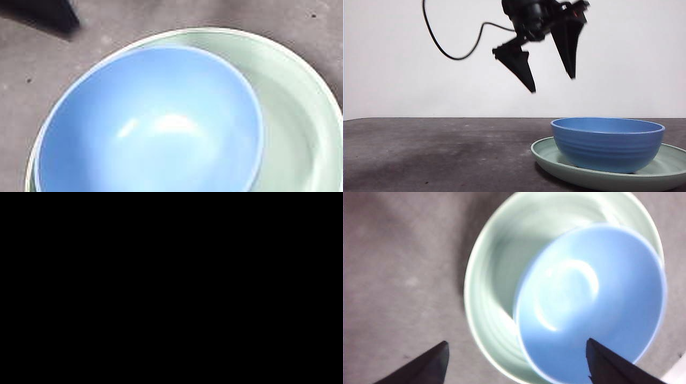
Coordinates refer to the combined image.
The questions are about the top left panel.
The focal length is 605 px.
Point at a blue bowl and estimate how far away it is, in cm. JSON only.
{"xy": [147, 146], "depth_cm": 41.0}
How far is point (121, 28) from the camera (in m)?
0.46
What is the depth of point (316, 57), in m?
0.40
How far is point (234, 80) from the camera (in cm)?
35.1
